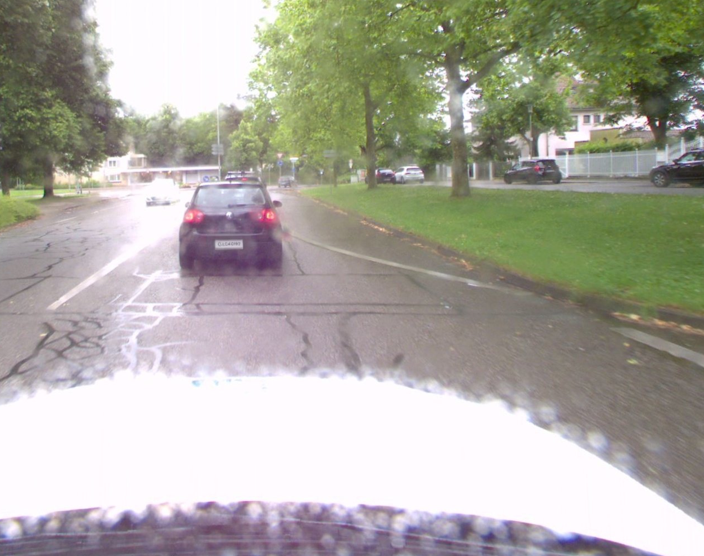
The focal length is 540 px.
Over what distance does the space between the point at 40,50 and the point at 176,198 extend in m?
20.8

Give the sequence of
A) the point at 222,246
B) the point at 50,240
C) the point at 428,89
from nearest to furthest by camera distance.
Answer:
the point at 222,246, the point at 50,240, the point at 428,89

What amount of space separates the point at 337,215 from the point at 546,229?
10.4 metres

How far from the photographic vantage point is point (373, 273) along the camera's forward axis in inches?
348

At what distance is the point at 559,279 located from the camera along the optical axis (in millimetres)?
8080

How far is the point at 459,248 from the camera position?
11.0 m

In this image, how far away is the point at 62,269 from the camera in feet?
27.3

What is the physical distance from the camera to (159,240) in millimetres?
12554

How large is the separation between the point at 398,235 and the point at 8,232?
1235 cm

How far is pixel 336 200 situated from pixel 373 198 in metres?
1.94

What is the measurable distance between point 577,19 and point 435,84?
1138 inches

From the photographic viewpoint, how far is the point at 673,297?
694 centimetres

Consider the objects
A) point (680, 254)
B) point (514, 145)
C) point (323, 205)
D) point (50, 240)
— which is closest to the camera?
point (680, 254)

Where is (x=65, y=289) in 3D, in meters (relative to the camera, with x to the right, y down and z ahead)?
(-3.92, 0.22, 6.89)

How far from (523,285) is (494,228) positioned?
4.93 m

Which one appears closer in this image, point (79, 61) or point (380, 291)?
point (380, 291)

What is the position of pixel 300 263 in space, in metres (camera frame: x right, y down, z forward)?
(-0.96, -0.24, 9.59)

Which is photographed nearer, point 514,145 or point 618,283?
point 618,283

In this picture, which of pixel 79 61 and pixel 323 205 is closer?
pixel 79 61

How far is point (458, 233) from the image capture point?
41.6ft

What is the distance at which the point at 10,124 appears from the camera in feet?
90.1

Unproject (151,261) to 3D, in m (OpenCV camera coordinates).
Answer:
(-3.64, -0.23, 9.39)

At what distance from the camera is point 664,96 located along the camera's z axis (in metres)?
33.6
